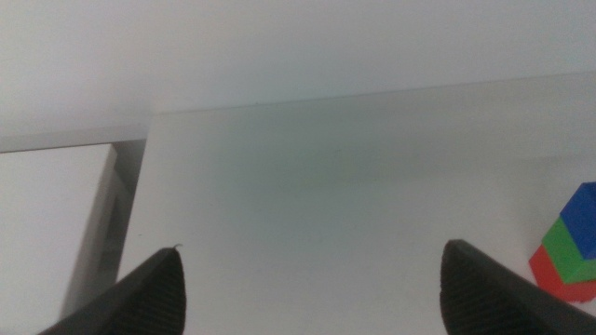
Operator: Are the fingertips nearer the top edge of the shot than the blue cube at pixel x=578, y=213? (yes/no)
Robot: No
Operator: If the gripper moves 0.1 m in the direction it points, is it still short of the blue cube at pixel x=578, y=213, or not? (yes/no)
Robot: Yes
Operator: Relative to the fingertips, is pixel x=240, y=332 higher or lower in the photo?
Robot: Lower
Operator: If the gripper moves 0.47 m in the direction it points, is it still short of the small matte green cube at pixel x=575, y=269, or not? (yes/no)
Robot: No
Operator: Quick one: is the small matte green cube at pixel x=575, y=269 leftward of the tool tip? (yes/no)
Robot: No
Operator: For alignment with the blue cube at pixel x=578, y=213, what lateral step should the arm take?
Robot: Right 24.4 cm
